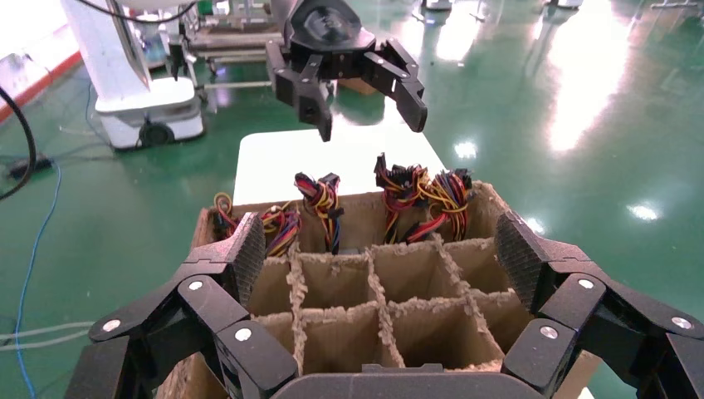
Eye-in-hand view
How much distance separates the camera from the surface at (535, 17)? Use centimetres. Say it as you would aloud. five hundred eight centimetres
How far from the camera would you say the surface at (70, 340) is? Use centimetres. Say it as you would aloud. one hundred thirty-nine centimetres
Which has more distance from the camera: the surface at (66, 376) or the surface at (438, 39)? the surface at (438, 39)
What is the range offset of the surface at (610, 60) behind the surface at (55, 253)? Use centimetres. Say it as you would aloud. two hundred fourteen centimetres
